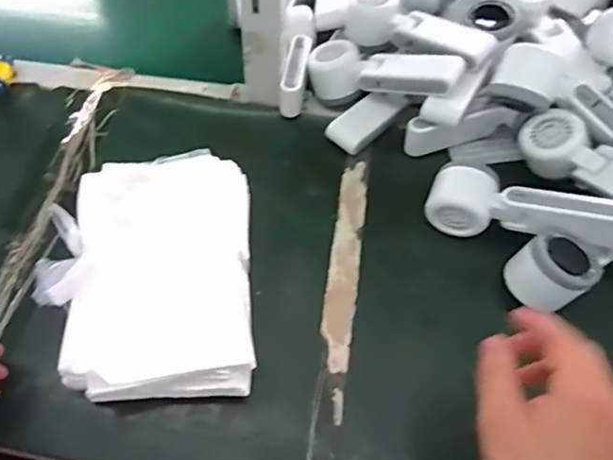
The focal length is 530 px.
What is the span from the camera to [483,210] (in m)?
0.512

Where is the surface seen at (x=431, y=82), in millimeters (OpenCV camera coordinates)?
(122, -146, 540)

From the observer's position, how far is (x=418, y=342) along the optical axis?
0.488 metres

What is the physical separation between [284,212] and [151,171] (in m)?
0.140

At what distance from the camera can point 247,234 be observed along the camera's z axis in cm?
50.8

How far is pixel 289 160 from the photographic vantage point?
0.580 metres

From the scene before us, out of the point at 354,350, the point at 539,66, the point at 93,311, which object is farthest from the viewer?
the point at 539,66

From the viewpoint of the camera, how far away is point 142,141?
1.850 ft

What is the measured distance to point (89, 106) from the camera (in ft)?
2.006

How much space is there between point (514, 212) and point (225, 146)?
293 mm

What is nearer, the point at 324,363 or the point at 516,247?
the point at 324,363

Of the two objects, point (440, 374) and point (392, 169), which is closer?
point (440, 374)

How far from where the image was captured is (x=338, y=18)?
25.26 inches

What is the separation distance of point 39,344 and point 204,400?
0.514 ft

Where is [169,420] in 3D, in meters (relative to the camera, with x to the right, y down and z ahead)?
(-0.114, 0.158, 0.432)

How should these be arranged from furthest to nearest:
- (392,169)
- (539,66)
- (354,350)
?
(392,169) → (539,66) → (354,350)

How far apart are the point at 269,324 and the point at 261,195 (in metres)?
0.141

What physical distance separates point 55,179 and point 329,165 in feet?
0.982

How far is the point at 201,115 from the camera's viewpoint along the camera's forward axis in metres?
0.585

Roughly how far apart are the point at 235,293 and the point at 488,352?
0.690 ft

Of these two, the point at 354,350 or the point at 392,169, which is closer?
the point at 354,350

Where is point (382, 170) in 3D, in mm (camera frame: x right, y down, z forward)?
(80, -64, 583)

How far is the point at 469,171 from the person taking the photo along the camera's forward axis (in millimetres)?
525
